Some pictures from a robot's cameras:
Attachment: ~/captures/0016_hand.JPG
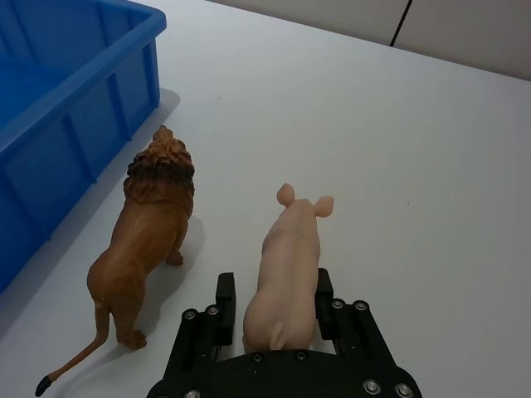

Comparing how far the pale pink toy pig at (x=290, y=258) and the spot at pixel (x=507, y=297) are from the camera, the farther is the spot at pixel (x=507, y=297).
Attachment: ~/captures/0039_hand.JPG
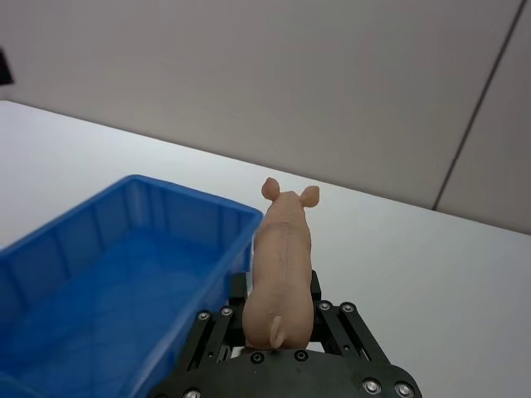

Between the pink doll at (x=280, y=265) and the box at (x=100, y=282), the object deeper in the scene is the box.
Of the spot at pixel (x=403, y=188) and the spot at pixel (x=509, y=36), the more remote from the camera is the spot at pixel (x=403, y=188).
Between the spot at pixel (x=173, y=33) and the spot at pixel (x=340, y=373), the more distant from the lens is the spot at pixel (x=173, y=33).
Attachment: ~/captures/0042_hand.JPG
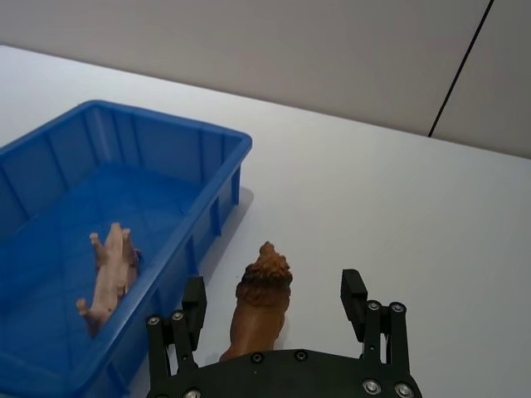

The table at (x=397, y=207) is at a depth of 36.3 cm.
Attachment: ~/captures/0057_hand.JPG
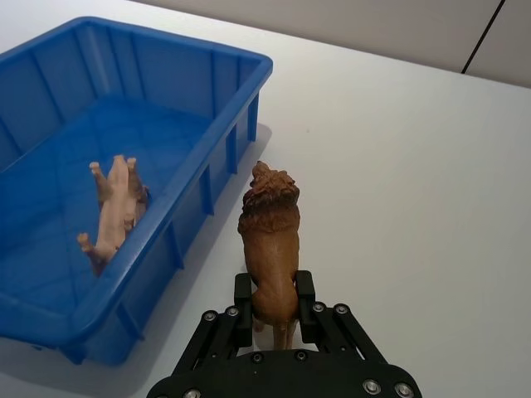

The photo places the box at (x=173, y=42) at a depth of 27.3 cm.
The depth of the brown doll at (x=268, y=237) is 16.5 cm.
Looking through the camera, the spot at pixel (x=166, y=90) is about 30.7 cm away.
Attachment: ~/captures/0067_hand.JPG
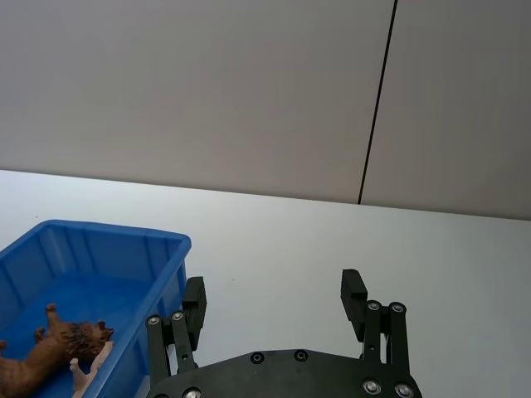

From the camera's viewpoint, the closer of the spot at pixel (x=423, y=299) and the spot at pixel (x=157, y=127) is the spot at pixel (x=423, y=299).
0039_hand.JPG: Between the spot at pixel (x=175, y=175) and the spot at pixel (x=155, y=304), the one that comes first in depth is the spot at pixel (x=155, y=304).
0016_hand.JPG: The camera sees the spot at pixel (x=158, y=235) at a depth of 14.7 cm.
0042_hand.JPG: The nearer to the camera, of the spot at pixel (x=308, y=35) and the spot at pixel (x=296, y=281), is the spot at pixel (x=296, y=281).
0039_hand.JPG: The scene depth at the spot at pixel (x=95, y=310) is 31.2 cm.
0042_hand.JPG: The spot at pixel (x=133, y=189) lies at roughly 33.8 cm from the camera.
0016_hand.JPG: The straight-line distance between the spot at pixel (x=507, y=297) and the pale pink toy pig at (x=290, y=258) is 15.6 cm.
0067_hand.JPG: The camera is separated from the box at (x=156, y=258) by 36.4 cm.
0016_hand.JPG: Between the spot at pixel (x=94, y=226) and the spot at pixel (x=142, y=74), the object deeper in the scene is the spot at pixel (x=142, y=74).
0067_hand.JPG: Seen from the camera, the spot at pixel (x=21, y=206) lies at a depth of 53.0 cm.
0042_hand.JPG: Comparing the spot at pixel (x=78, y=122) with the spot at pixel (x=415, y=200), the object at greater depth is the spot at pixel (x=415, y=200).
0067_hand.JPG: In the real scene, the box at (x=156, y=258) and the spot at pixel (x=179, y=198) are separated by 21.6 cm, point to point.
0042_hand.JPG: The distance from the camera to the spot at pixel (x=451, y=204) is 37.2 cm.
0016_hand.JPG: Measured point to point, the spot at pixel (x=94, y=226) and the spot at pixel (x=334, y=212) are 15.8 cm apart.
